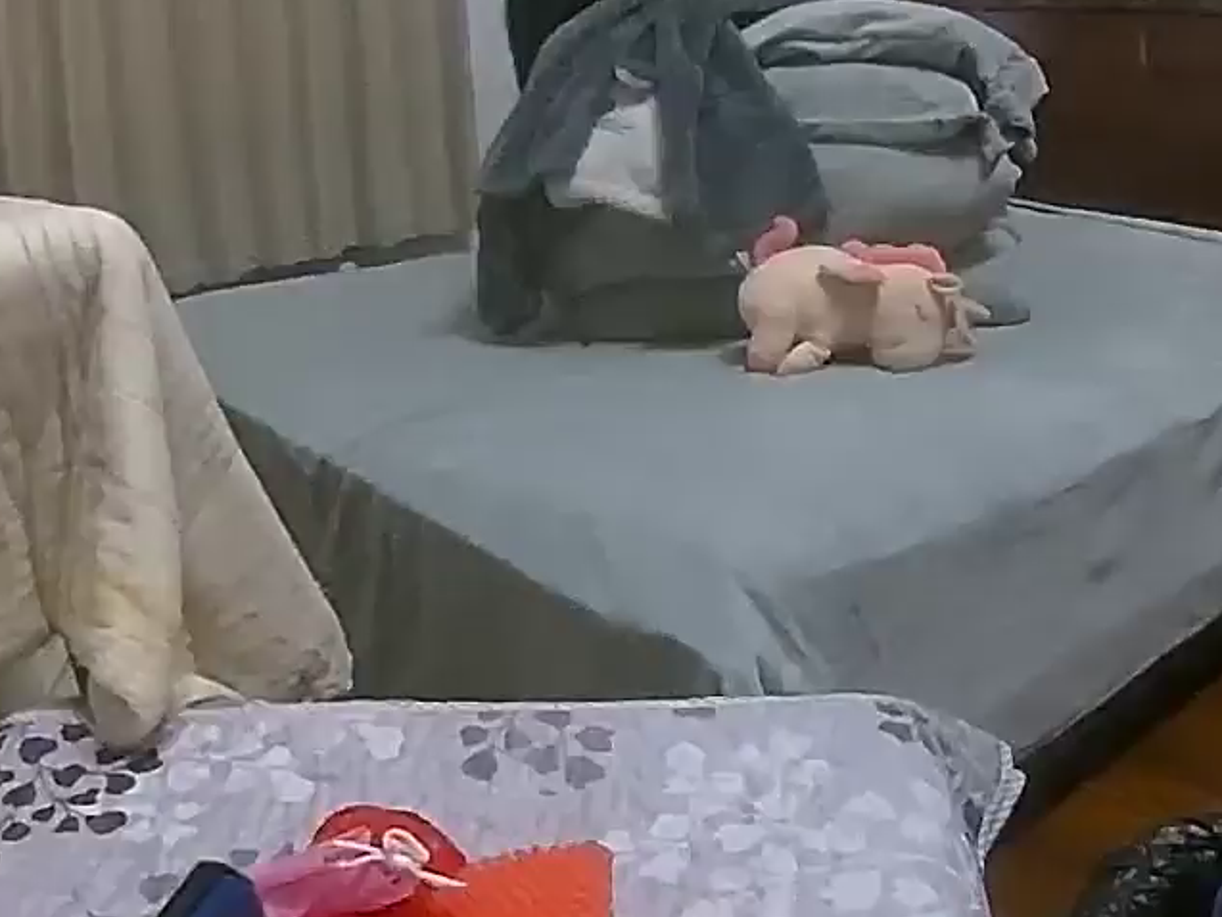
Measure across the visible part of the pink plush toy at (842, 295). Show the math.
Physical size ≈ 28.7 cm
Edges: (739, 295), (965, 295)
Size in pixels = 965 − 739 = 226 px
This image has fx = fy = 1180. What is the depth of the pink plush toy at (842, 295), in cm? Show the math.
Distance from the camera = focal length × physical size / size in pixels = 1180 × 28.7 / 226 = 149.8 cm
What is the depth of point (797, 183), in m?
1.58
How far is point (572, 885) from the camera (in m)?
0.45
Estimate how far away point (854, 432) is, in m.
1.23
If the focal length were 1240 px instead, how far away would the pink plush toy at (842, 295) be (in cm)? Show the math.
Distance from the camera = focal length × physical size / size in pixels = 1240 × 28.7 / 226 = 157.5 cm
